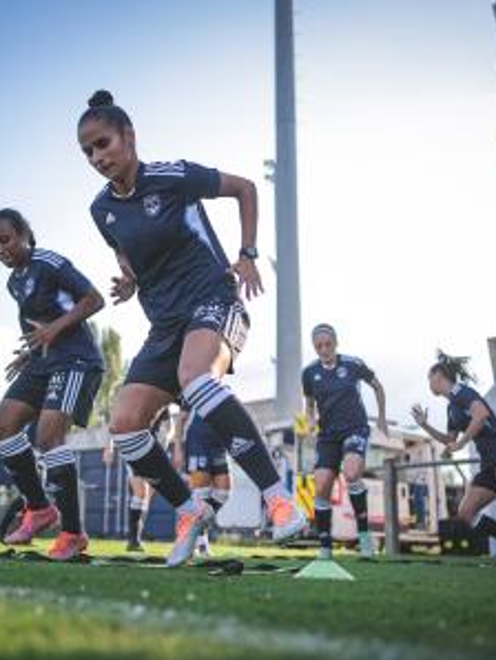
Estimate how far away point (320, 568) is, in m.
3.39
